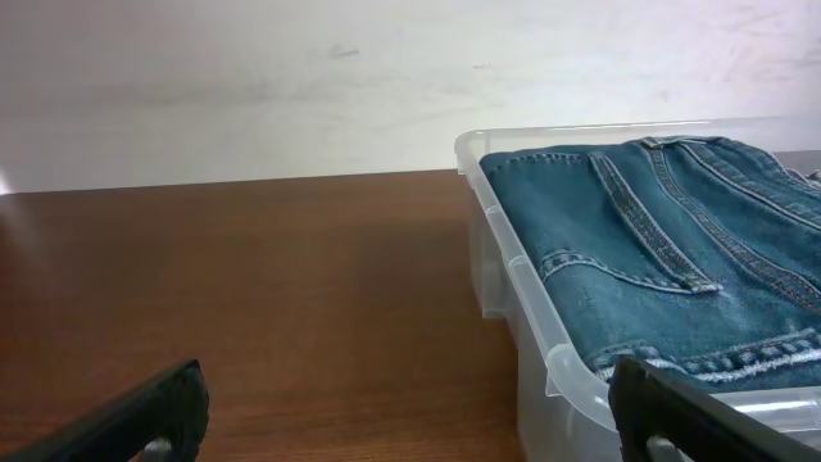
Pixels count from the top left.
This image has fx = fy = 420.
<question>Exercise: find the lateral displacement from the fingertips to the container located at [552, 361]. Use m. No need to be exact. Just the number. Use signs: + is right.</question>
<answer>+0.05</answer>
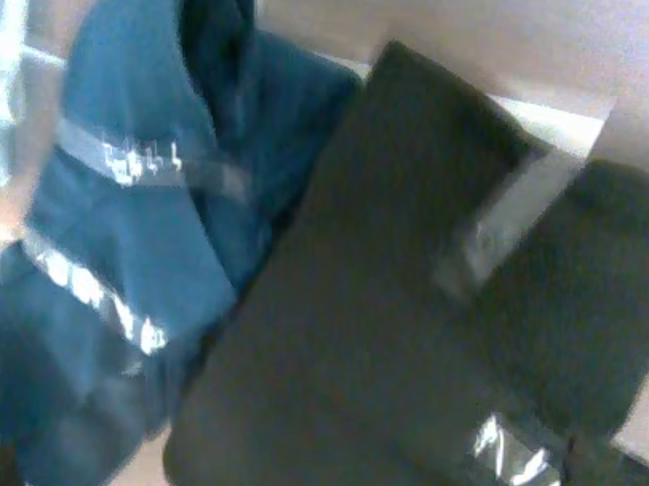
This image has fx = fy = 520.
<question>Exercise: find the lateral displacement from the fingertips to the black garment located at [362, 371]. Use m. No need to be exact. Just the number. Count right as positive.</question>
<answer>+0.03</answer>
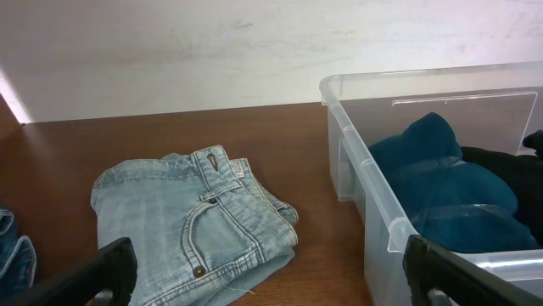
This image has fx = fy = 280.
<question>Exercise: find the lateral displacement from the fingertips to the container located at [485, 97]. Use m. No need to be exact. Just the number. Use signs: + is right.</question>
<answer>+0.28</answer>
